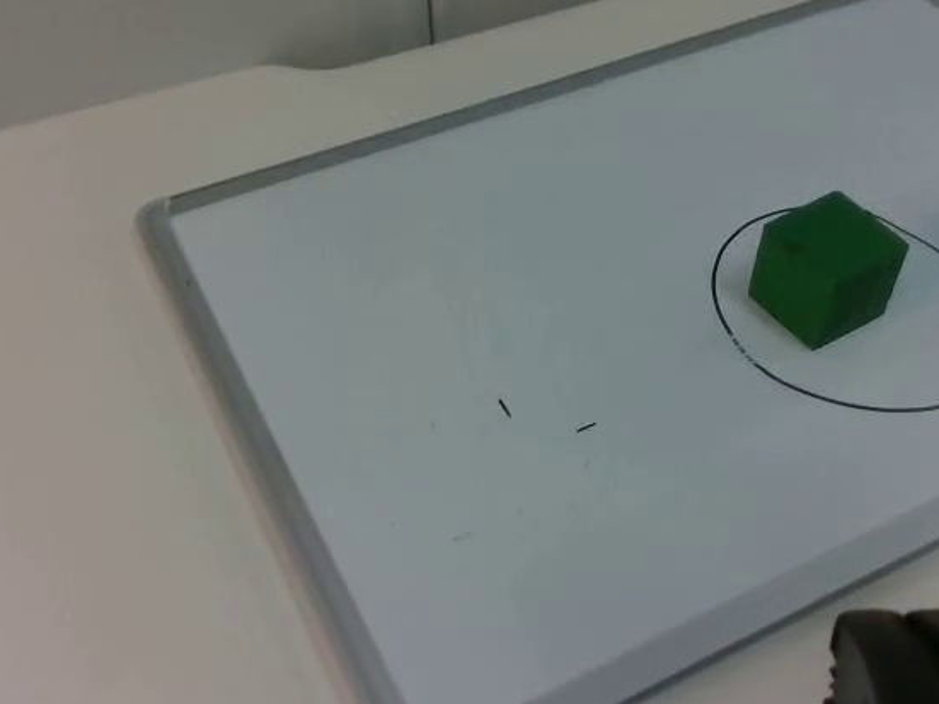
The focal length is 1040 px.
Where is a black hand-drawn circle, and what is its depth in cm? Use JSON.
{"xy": [784, 382], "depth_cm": 51.4}
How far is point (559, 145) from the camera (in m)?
0.652
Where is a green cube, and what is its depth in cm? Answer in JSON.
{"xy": [827, 270], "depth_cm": 49.3}
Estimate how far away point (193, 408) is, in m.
0.513
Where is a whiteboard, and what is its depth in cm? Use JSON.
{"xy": [524, 568], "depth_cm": 44.7}
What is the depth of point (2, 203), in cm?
62.6
